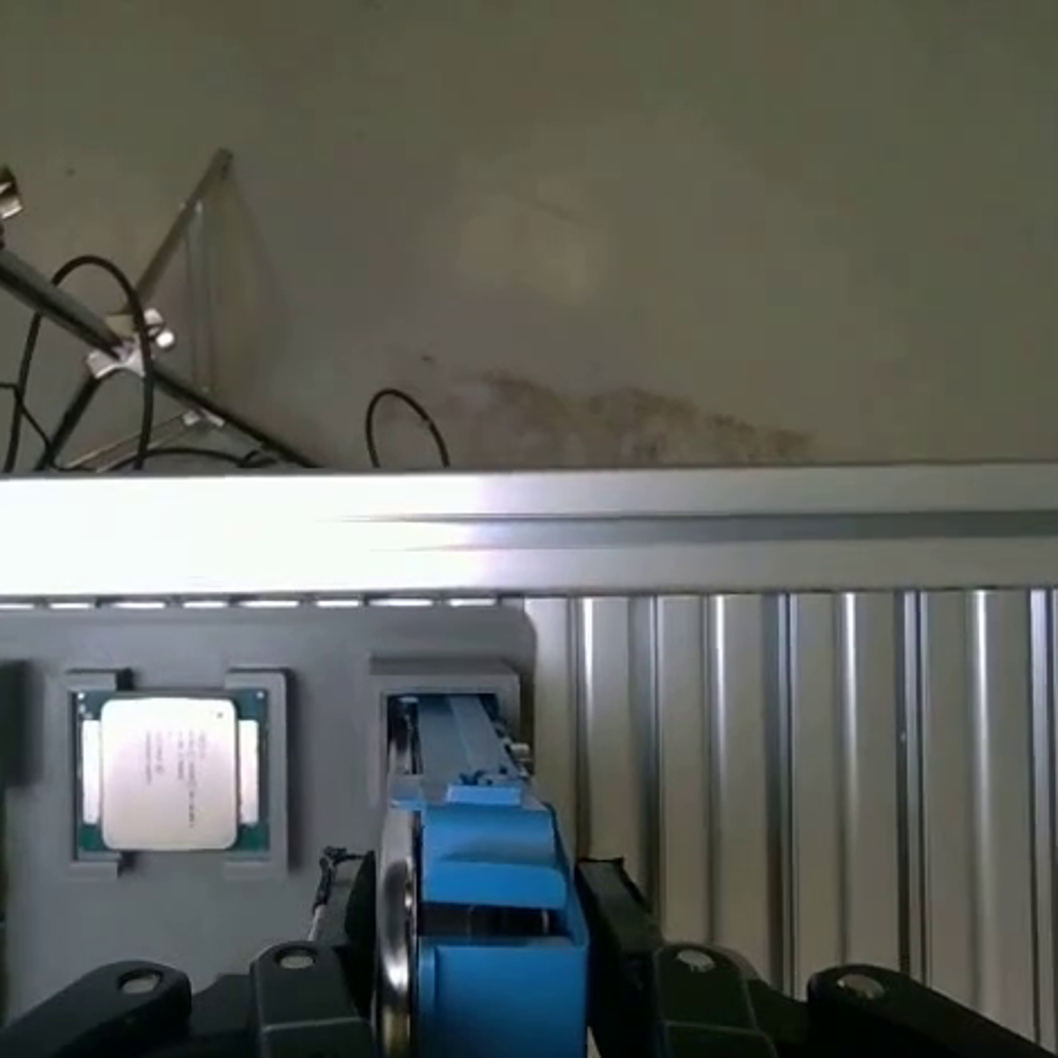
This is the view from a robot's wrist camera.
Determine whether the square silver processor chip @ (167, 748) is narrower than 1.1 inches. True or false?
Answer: false
